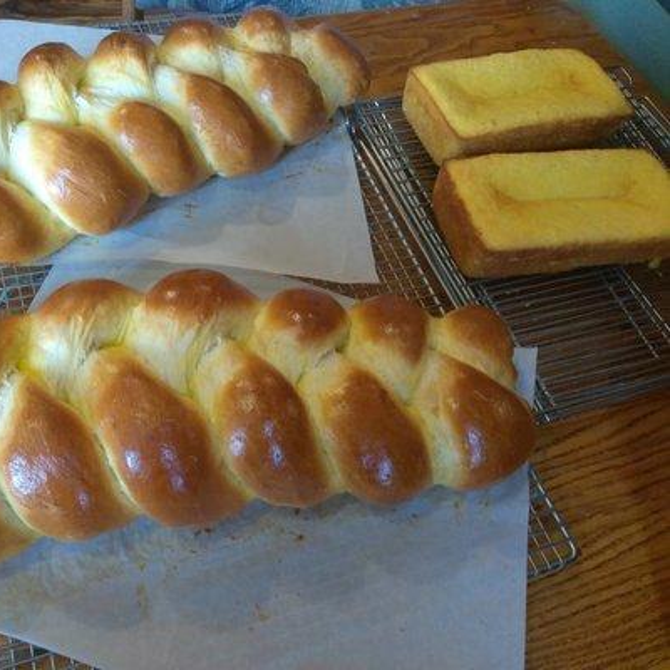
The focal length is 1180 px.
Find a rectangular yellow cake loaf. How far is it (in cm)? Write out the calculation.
Pixel: (511, 103)
Endpoints: (404, 108), (623, 97)
Span in pixels = √((623 − 404)² + (108 − 97)²) = 219 px
Actual span ≈ 16.7 cm
Depth = focal length × actual span / span in pixels = 1180 × 16.7 / 219 = 90.0 cm
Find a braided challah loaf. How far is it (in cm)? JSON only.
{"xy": [175, 416], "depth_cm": 66.1}
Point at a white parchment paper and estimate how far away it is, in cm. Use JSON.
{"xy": [215, 211], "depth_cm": 84.0}
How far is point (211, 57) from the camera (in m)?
0.85
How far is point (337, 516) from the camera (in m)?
0.71
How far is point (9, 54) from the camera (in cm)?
89.9
